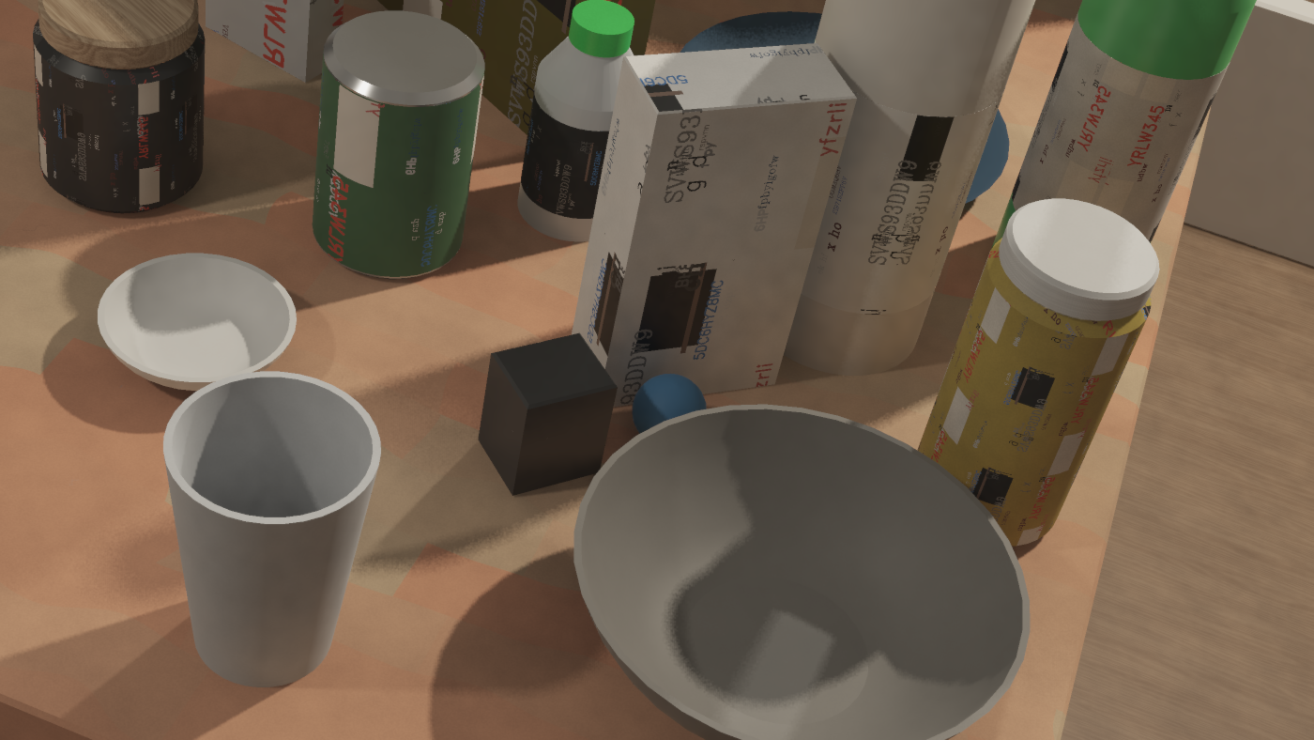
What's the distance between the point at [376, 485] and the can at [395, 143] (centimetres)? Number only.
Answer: 15.8
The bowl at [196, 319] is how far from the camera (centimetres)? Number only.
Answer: 89.1
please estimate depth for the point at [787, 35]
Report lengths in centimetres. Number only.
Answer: 114.1
